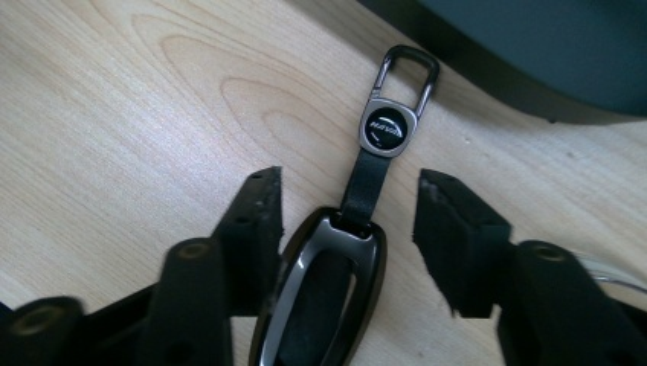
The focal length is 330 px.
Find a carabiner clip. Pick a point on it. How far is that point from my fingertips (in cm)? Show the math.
Where the fingertips would meet: pixel (349, 202), depth ≈ 11.2 cm
Carabiner clip: pixel (389, 119), depth ≈ 12.4 cm
Forward = object depth − fingertip depth = 12.4 − 11.2 = 1.2 cm
Right of the fingertips ≈ 1.6 cm
Down from the fingertips ≈ -3.0 cm
Straight-line distance = √(forward² + right² + down²) = √(1.2² + 1.6² + (-3.0)²) = 3.6 cm
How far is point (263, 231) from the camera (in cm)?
7.7
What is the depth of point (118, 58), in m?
0.136
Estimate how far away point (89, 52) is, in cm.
13.6
